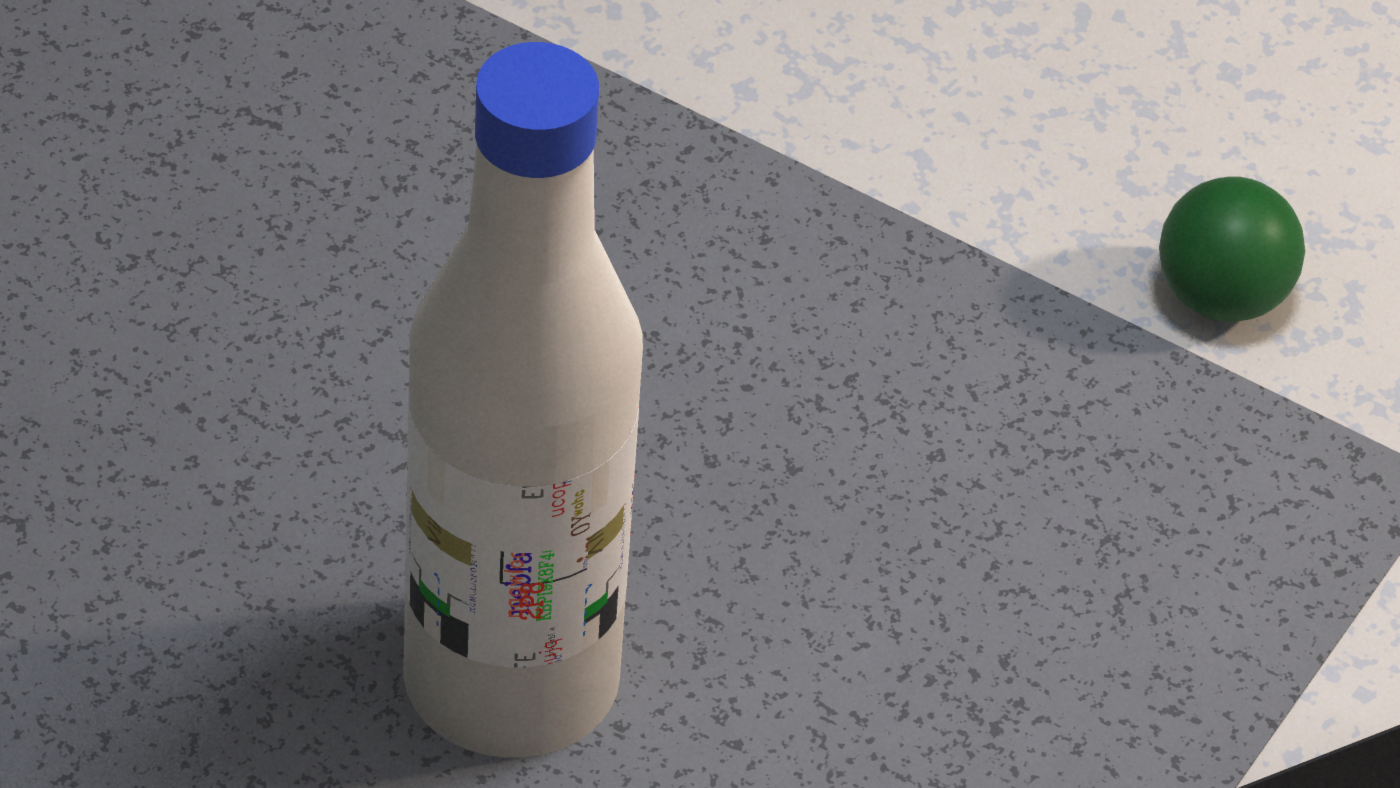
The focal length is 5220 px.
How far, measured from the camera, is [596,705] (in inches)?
56.12

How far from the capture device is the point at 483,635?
1.386 meters

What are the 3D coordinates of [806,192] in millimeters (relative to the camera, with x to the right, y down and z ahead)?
(32, -61, 1571)

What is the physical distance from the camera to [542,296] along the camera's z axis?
4.275 feet

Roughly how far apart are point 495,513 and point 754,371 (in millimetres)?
192

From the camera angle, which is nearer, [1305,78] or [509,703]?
[509,703]

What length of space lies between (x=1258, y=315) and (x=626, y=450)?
25.9cm

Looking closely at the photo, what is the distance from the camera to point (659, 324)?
60.33 inches

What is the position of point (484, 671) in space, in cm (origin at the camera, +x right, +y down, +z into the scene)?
(-5.8, 7.4, 139.8)

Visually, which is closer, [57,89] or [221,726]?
[221,726]

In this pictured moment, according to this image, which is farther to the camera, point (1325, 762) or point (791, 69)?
point (791, 69)

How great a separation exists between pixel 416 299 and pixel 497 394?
8.69 inches

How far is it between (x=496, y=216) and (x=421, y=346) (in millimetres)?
56

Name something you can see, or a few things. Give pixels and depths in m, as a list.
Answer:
- bottle (522, 432): 1.322 m

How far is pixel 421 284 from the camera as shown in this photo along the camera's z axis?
1538 mm

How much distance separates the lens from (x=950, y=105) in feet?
5.249

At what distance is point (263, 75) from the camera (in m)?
1.591

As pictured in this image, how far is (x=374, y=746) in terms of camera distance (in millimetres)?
1425
